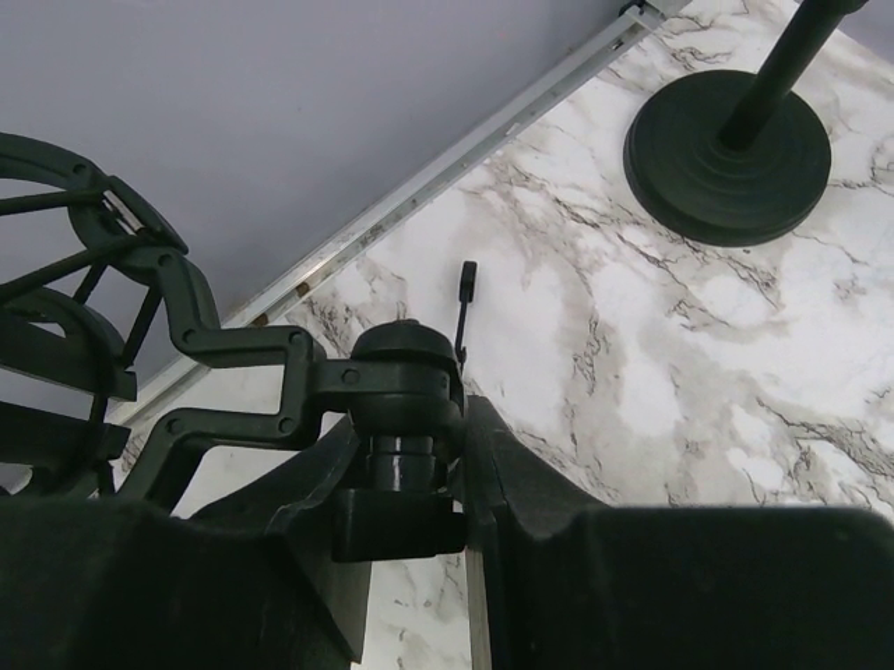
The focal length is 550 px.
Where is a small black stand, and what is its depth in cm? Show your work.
Pixel: (728, 154)
Opposite edges: (657, 94), (824, 129)
Size in pixels = sqrt((824 - 657)^2 + (129 - 94)^2) = 171 px
Real size: about 9.2 cm
Distance from the camera = focal length * real size / size in pixels = 550 * 9.2 / 171 = 29.6 cm
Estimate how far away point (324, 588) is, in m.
0.074
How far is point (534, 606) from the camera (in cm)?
5.1
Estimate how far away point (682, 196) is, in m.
0.295
